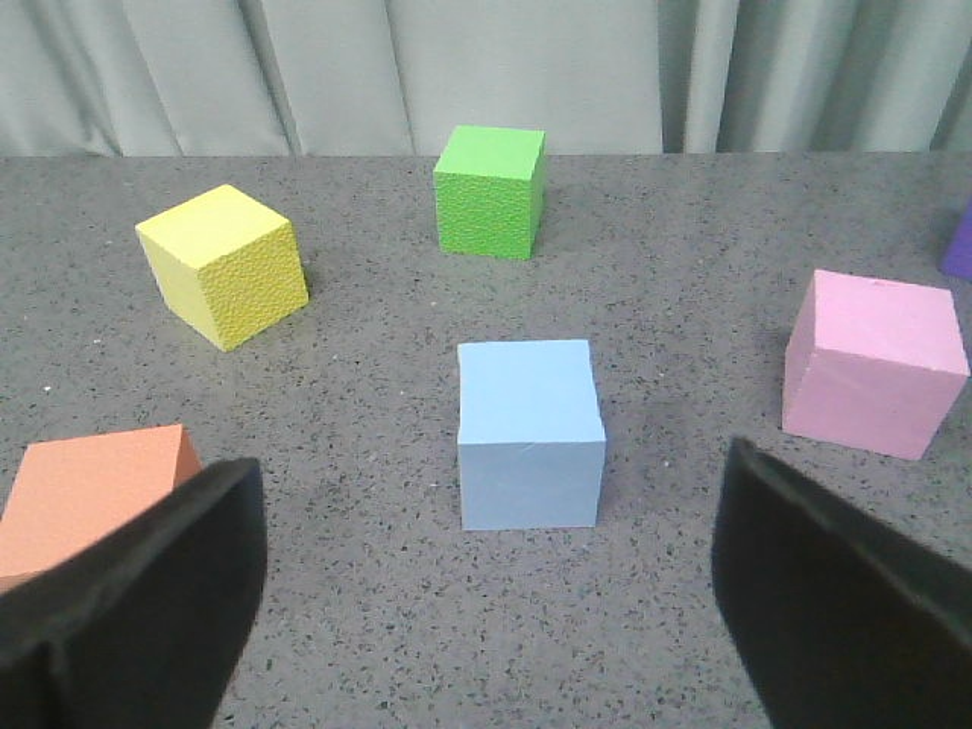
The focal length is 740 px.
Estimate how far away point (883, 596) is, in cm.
7.2
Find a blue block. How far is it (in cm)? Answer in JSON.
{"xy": [530, 433], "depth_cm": 29.8}
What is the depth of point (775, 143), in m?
0.594
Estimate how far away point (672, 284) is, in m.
0.461
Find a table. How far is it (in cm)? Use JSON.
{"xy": [684, 274], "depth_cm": 46.8}
